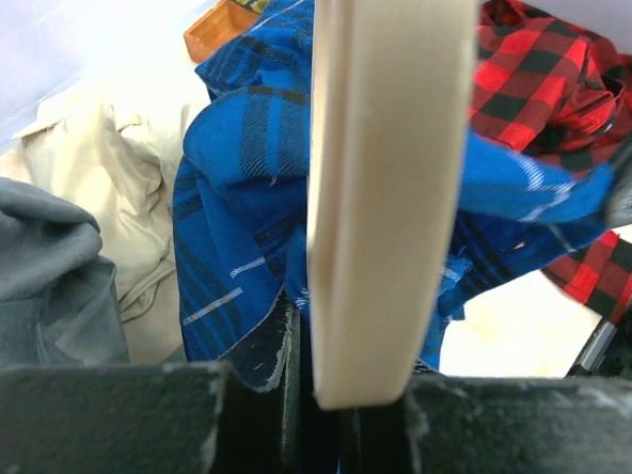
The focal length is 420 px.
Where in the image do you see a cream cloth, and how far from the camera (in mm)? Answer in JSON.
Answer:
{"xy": [113, 164], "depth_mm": 463}

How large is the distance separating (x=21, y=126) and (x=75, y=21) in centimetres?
16.0

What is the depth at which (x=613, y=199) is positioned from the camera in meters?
0.137

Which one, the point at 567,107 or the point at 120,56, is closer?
the point at 567,107

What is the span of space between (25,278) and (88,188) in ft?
0.966

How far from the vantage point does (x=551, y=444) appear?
30mm

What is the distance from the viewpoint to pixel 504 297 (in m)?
0.488

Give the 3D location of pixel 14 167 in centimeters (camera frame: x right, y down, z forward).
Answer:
(-39.2, -9.1, 54.0)

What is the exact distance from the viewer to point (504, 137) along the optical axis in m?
0.420

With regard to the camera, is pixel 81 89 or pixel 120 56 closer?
pixel 81 89

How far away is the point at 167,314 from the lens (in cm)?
47.4

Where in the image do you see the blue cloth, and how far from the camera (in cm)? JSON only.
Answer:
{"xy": [241, 196], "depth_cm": 16.7}

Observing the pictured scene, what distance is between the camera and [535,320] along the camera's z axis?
47.8 cm

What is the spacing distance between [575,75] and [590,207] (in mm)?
411

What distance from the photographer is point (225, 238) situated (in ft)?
0.591

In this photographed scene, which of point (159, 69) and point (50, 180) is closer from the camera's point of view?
point (50, 180)

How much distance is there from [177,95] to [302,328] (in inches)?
16.17

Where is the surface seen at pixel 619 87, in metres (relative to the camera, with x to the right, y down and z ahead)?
(0.368, -0.182, 0.497)

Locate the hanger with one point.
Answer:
[384, 196]

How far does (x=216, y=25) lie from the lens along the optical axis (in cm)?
61.1
